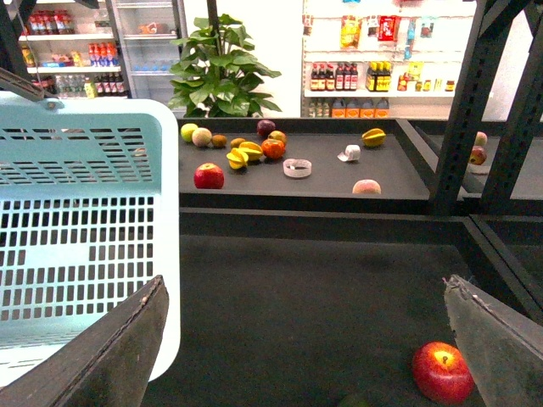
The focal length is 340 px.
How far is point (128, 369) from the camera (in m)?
0.079
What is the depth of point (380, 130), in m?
1.396
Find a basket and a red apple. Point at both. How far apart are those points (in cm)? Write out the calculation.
Basket: pixel (89, 186), depth ≈ 47.8 cm
Red apple: pixel (208, 174), depth ≈ 106.3 cm
Difference in the image plane ≈ 9.6 cm
Depth difference = 106.3 - 47.8 = 58.5 cm
Total distance = sqrt(difference in the image plane^2 + depth difference^2) = sqrt(9.6^2 + 58.5^2) = 59.3 cm
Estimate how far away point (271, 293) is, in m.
0.683
